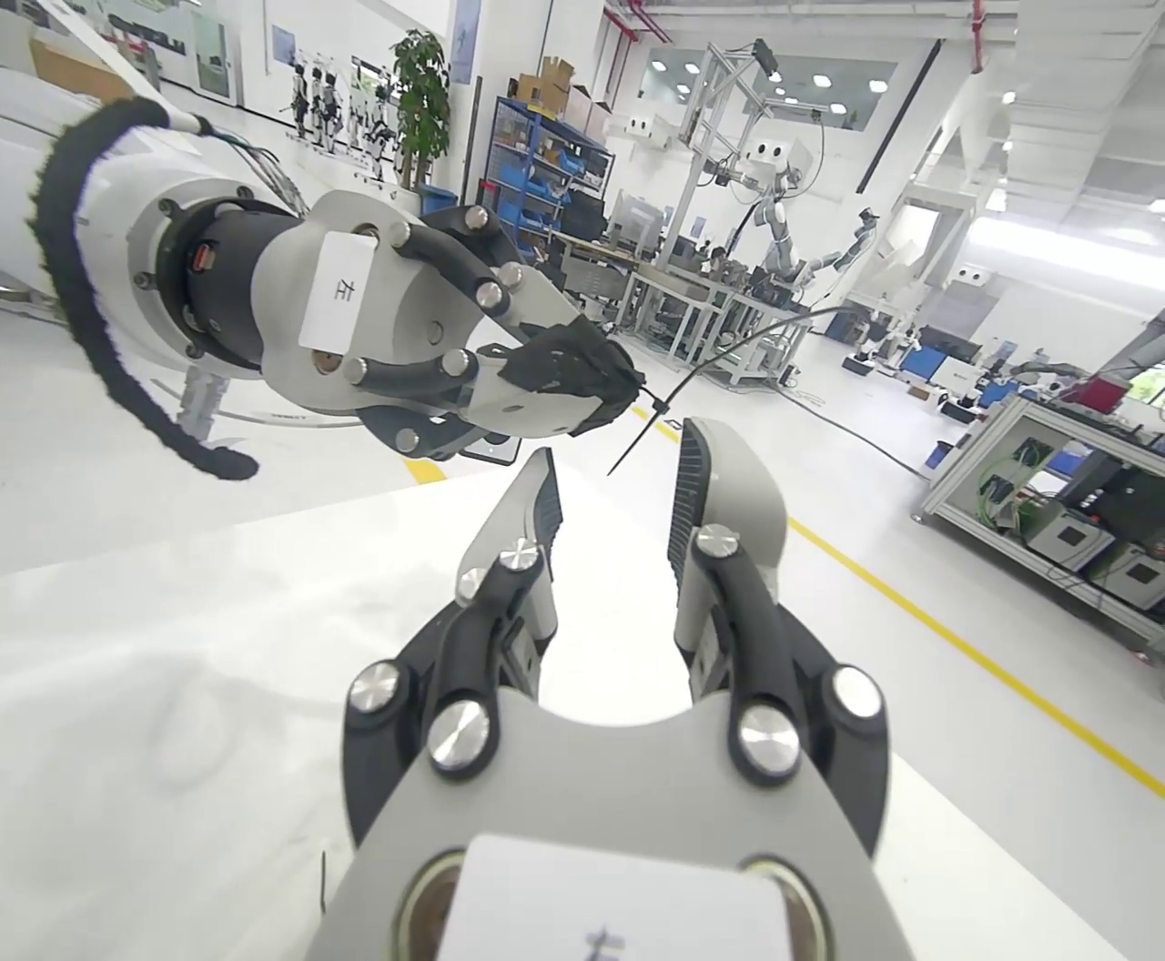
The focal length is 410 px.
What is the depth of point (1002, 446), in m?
2.424
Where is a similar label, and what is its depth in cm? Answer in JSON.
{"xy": [599, 910], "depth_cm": 4.1}
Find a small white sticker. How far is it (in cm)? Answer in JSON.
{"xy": [334, 290], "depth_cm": 13.2}
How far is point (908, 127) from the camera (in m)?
4.584
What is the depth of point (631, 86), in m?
5.642
